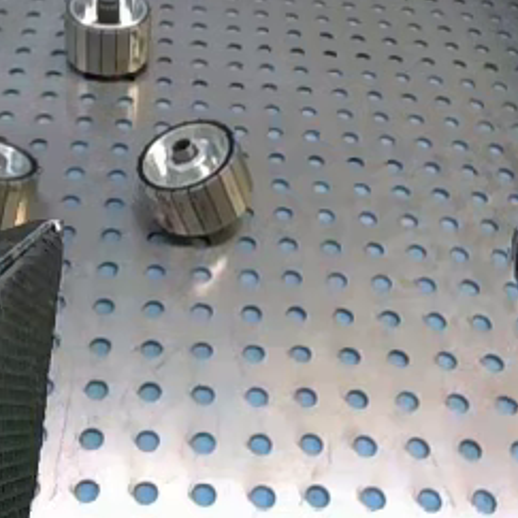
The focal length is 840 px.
how wide the metal roller seen at <192, 167> is in mm? Just the number.
Answer:
34
Estimate the distance from the camera to the metal roller seen at <192, 167>. Measure in mm. Just the number.
Answer:
275
